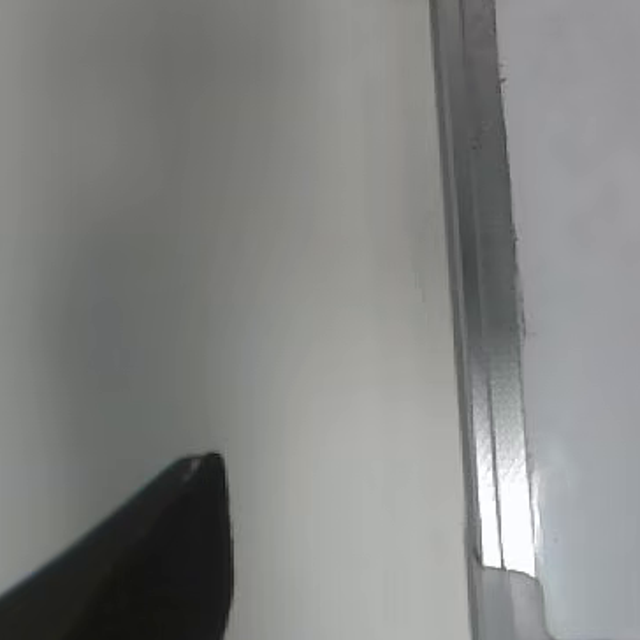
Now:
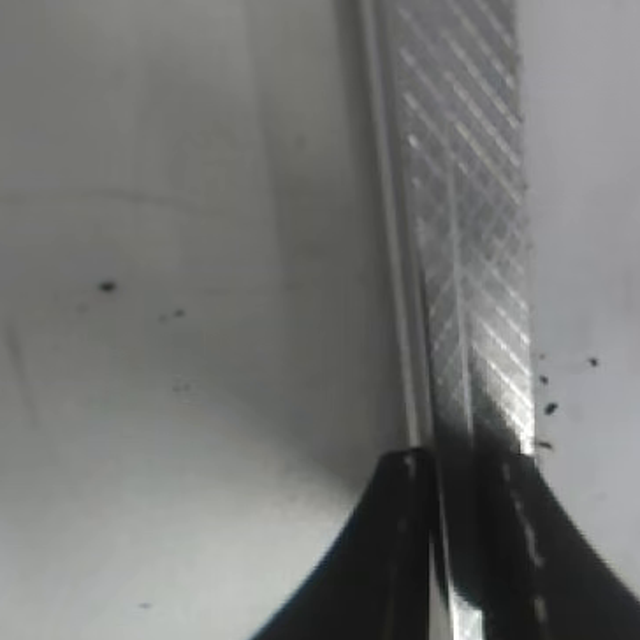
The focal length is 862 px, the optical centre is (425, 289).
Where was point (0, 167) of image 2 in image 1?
out of view
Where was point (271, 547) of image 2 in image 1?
[368, 21]
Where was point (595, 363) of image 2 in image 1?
out of view
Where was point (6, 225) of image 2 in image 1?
out of view
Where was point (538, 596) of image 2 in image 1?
on the gripper
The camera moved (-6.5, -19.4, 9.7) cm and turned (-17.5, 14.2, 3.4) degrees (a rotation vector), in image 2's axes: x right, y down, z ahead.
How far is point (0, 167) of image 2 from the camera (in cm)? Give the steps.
Same point in image 1: out of view, so can't triangulate
Depth by eye ≈ 10.0 cm
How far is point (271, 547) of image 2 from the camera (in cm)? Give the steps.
Same point in image 1: (368, 21)
Lens distortion: small
Without the rotation = (368, 21) rotated by (17.5, -14.2, -3.4) degrees = (85, -325)
Disparity in y = -325 − 547 = -872 px
Pixels from centre = -325 − 289 = -614 px
Depth = (focal length × move down − pixels from centre × move ahead) ÷ disparity = (862 × (-19.4) − (-614) × 9.7) ÷ (-872) = (-16722.8 − (-5955.8)) ÷ (-872) = -10767 ÷ (-872) = 12.3 cm
